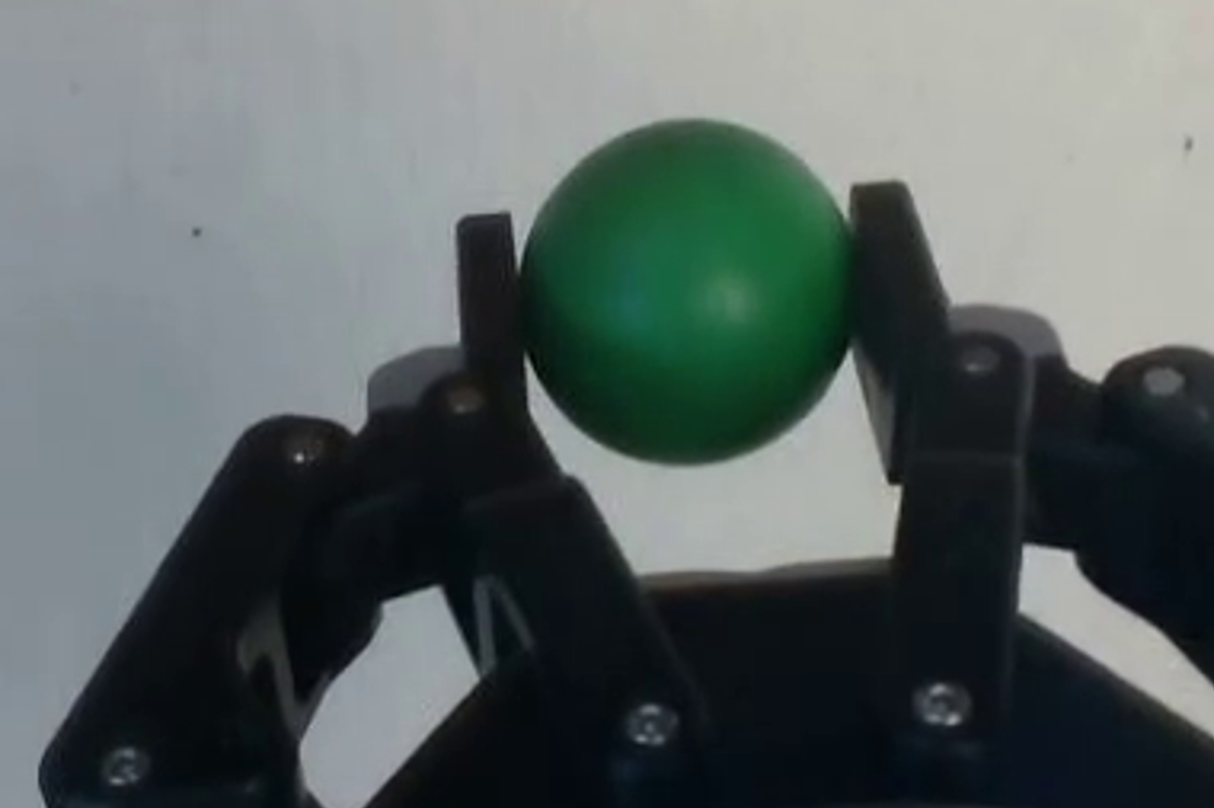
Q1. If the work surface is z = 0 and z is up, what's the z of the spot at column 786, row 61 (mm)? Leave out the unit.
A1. 0

